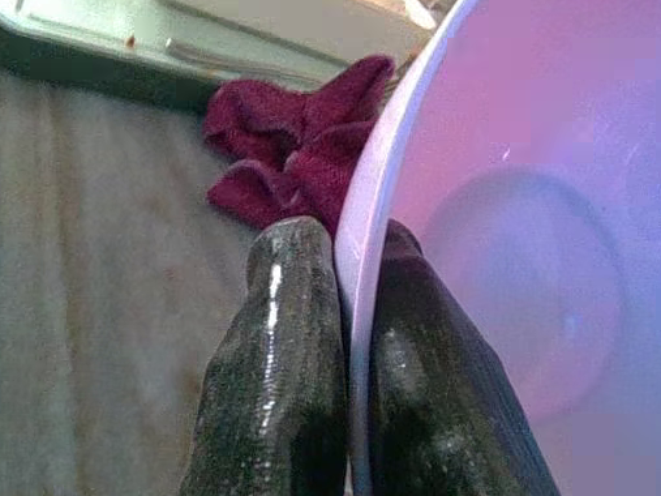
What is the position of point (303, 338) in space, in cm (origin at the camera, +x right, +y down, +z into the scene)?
(-0.3, 1.1, 6.3)

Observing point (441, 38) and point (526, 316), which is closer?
point (441, 38)

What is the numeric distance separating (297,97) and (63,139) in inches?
4.70

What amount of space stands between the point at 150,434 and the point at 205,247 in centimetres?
8.4

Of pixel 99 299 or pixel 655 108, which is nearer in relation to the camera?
pixel 655 108

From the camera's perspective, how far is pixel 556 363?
14.5 centimetres

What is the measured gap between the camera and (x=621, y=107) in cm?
13.4

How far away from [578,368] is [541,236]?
0.130ft

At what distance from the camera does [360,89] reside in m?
0.287

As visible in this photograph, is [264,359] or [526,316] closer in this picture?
[264,359]

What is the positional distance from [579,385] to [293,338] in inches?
4.57

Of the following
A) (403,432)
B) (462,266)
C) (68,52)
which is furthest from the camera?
(68,52)

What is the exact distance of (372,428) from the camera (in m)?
0.064

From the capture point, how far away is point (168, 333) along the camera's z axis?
18.7cm

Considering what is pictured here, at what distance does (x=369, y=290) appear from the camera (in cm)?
6.6

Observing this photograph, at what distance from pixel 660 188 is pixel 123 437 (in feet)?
0.549

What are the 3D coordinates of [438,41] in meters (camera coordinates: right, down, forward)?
(0.014, -0.026, 0.065)

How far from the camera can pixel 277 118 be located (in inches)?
10.74

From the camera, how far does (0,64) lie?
25.0cm

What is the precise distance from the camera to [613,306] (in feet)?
0.490

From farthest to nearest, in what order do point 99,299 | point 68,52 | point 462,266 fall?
point 68,52 > point 99,299 > point 462,266

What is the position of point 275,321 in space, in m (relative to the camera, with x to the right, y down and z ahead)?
(-0.007, 0.009, 0.065)
